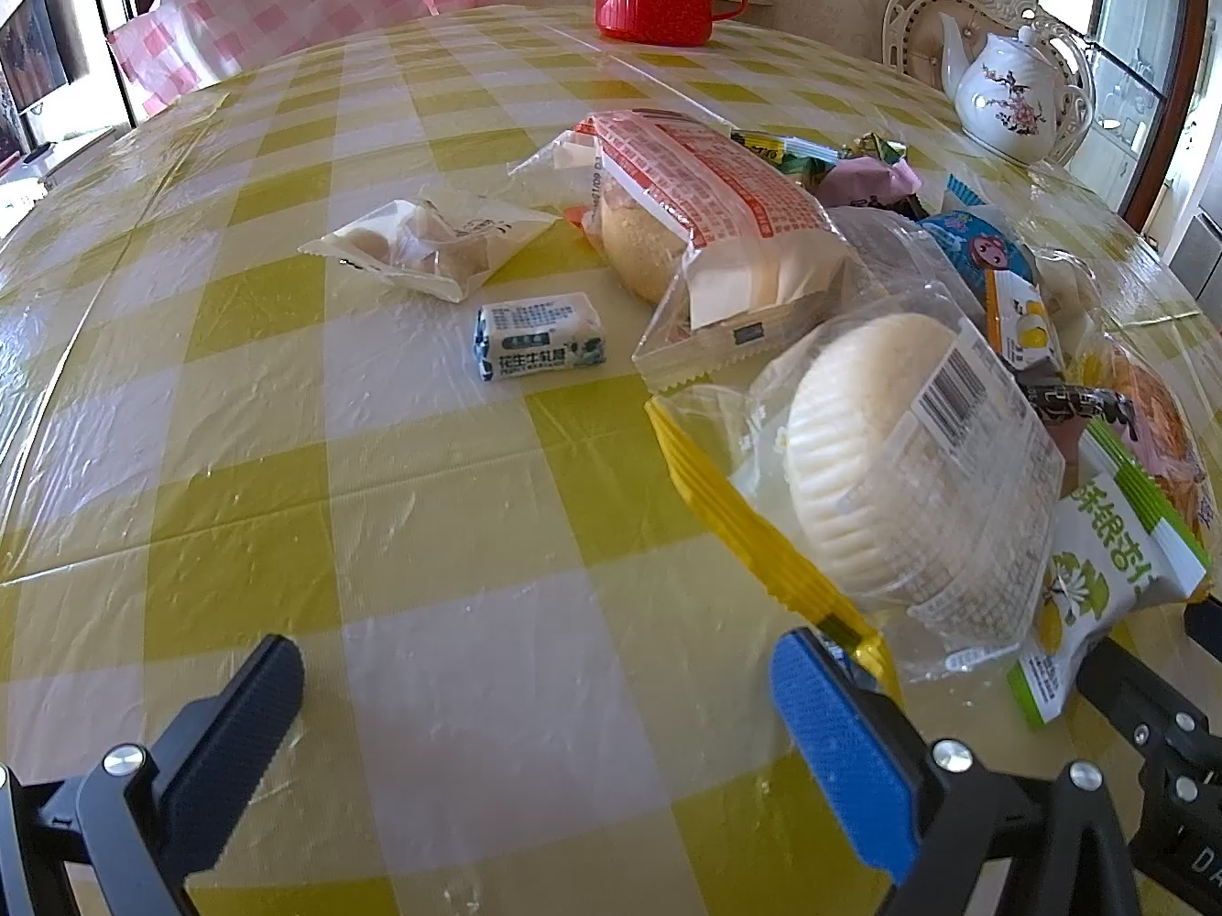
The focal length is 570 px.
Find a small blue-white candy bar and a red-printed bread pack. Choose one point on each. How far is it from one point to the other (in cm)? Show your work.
Small blue-white candy bar: pixel (540, 336), depth ≈ 15.4 cm
Red-printed bread pack: pixel (706, 217), depth ≈ 13.2 cm
Offset in the image plane ≈ 5.2 cm
Depth offset = 15.4 - 13.2 = 2.2 cm
Straight-line distance = sqrt(offset in the image plane^2 + depth offset^2) = sqrt(5.2^2 + 2.2^2) = 5.6 cm
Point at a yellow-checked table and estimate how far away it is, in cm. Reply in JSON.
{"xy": [376, 539], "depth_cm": 13.1}
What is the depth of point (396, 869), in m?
0.09
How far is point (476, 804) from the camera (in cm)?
9.6
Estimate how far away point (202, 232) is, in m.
0.23
